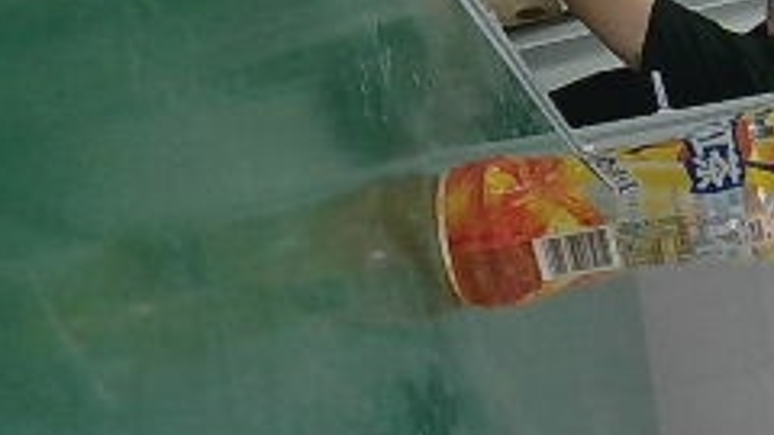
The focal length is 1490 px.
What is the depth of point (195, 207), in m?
0.335
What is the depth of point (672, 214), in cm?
64.2
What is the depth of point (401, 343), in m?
0.517
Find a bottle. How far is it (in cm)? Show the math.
Position in the image: (562, 236)
Opposite edges: (693, 126), (715, 259)
Span in the image = √((715 − 693)² + (259 − 126)²) = 135 px
Physical span ≈ 6.0 cm
Depth = focal length × physical span / span in the image = 1490 × 6.0 / 135 = 66.2 cm
